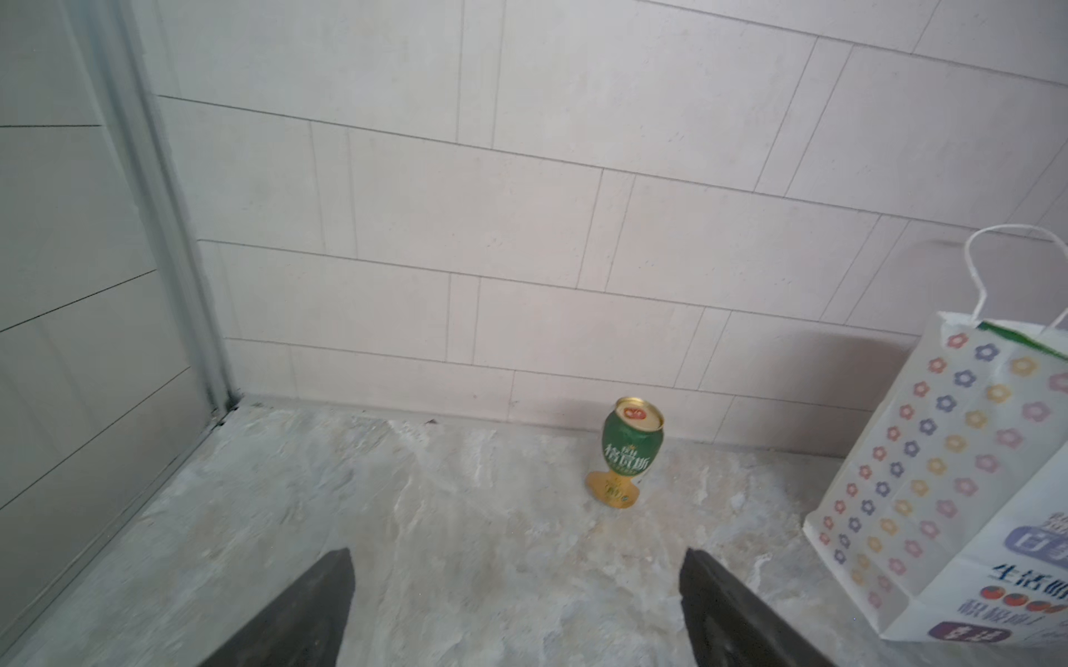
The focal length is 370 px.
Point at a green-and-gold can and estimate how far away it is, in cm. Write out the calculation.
Pixel: (630, 451)
Edges: (606, 504), (644, 401)
Apparent size = √((644 − 606)² + (504 − 401)²) = 110 px
Actual size ≈ 12.1 cm
Distance = focal length × actual size / apparent size = 370 × 12.1 / 110 = 40.7 cm
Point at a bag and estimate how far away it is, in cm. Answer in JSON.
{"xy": [947, 479], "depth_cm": 31.9}
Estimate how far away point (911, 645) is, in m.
0.361
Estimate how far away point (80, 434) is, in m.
0.333
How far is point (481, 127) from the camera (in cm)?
39.4
